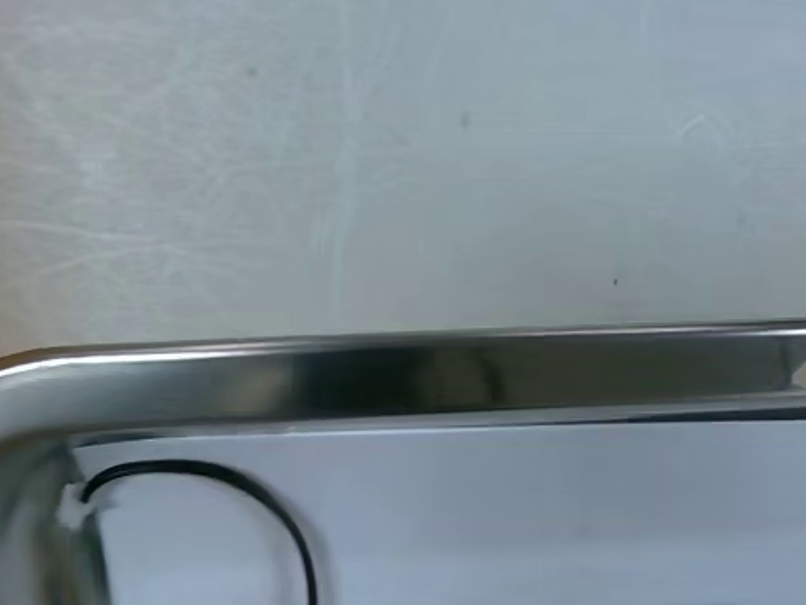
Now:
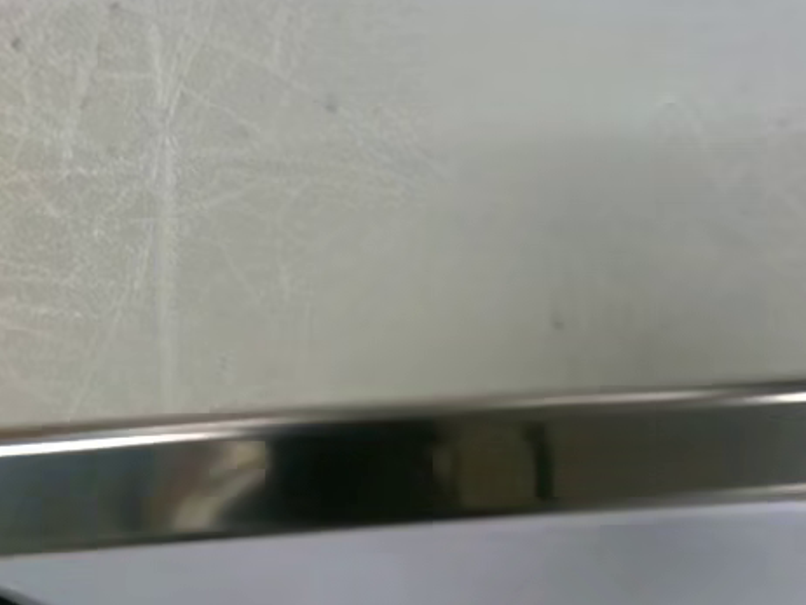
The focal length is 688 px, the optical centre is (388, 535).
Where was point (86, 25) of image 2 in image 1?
[301, 61]
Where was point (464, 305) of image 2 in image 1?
[549, 267]
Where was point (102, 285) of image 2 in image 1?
[294, 244]
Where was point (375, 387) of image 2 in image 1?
[482, 325]
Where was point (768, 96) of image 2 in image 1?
[771, 120]
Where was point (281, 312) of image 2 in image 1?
[419, 268]
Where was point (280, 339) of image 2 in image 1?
[417, 287]
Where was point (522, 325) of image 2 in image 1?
[589, 282]
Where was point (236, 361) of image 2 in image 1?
[385, 303]
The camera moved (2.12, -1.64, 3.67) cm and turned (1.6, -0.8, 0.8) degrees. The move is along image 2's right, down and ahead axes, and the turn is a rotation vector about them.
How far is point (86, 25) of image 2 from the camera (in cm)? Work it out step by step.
In image 1: (301, 61)
Lens distortion: too large to triangulate
Depth ≈ 7.9 cm
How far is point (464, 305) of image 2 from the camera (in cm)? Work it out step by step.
In image 1: (549, 267)
Lens distortion: small
Corrected for the turn = (549, 267) rotated by (-1.6, 0.8, -0.8) degrees = (554, 286)
Disparity in x = 554 − 464 = 90 px
Pixels from centre = 554 − 388 = 166 px
Depth = (focal length × move right − pixels from centre × move ahead) / disparity = (688 × 2.12 − 166 × 3.67) / 90 = (1458.56 − 609.22) / 90 = 849.34 / 90 = 9.4 cm
